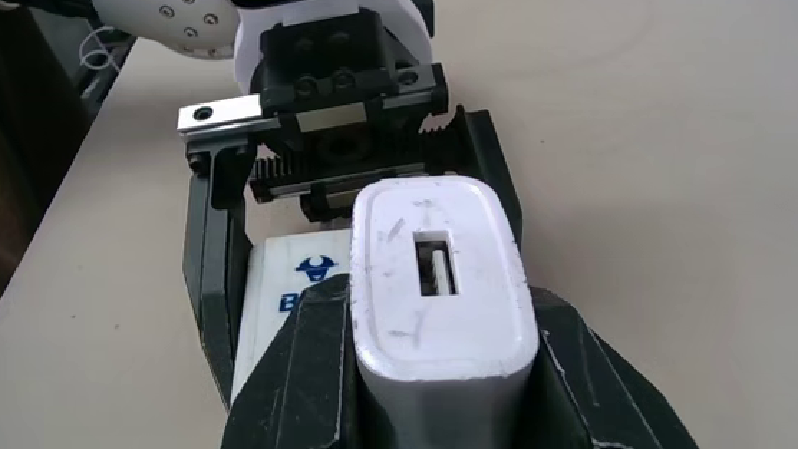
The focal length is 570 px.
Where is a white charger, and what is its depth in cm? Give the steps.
Position in the image: (441, 307)
Opposite edges: (357, 359), (538, 344)
Apparent span = √((538 − 357)² + (359 − 344)²) = 182 px
True span ≈ 2.2 cm
Depth = focal length × true span ÷ apparent span = 570 × 2.2 ÷ 182 = 6.9 cm
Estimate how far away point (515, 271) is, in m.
0.08
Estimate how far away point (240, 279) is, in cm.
14.5
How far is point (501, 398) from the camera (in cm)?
7.0
